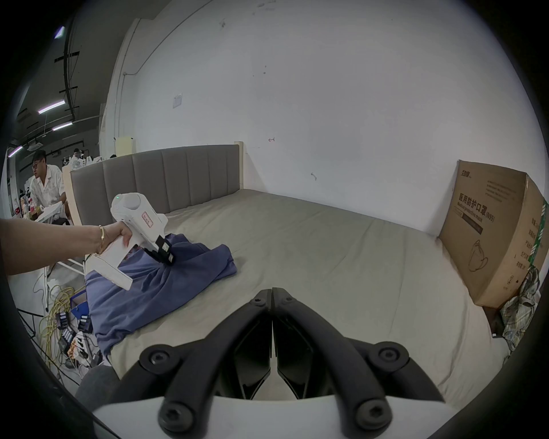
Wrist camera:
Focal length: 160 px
From this vantage point, how far off is the point at (x=361, y=140)? Answer in a sentence.
The point at (x=361, y=140) lies at roughly 77.4 centimeters from the camera.
quick q: the point at (x=383, y=133) farther from cam than the point at (x=171, y=113)?
no
Hey, which is nearer the camera, the point at (x=388, y=170) or the point at (x=312, y=166)? Answer in a sentence.
When the point at (x=388, y=170) and the point at (x=312, y=166) are compared by distance to the camera, the closer is the point at (x=388, y=170).
Looking at this photo, what's the depth of the point at (x=352, y=183)? Answer in a sentence.
The camera sees the point at (x=352, y=183) at a depth of 89.4 centimeters.
Distance of the point at (x=197, y=177) from camera < 200 centimeters?
yes
Find the real distance, not the image one, between the point at (x=388, y=170) and the point at (x=197, y=177). Answer in a sentence.
The distance from the point at (x=388, y=170) to the point at (x=197, y=177) is 112.8 centimeters.
Measure the straight-line distance from the point at (x=312, y=166) to the point at (x=352, y=183). Answer in a sentence.
distance from the point at (x=312, y=166) to the point at (x=352, y=183) is roughly 27.1 centimeters
